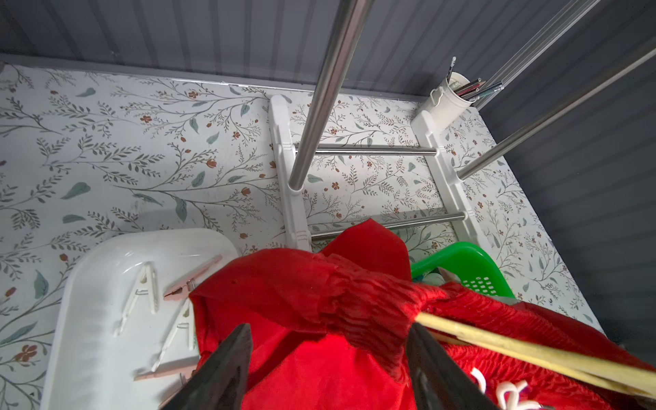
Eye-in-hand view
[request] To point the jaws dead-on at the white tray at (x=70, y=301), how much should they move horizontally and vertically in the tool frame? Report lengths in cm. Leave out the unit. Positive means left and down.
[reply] (25.2, 9.3)
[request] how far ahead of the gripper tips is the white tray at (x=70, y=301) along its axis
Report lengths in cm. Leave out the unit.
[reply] 9.8
